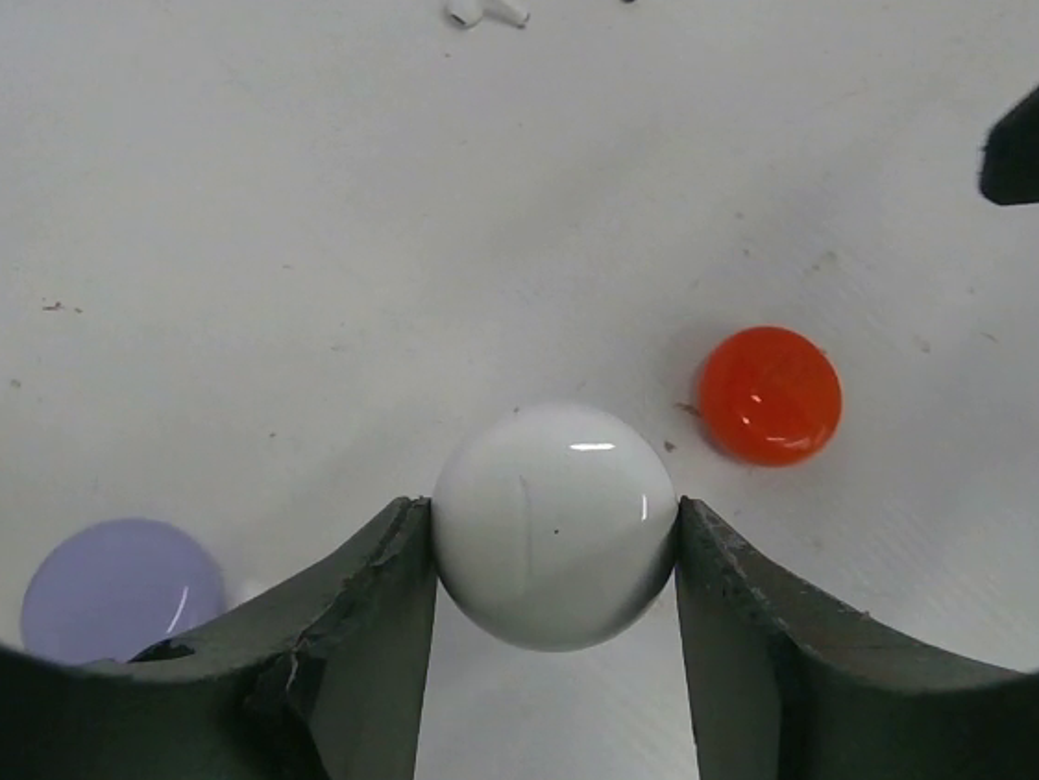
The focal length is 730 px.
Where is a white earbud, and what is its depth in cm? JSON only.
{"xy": [509, 12], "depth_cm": 29.0}
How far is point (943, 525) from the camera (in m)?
0.256
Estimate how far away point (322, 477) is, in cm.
23.0
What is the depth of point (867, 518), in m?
0.252
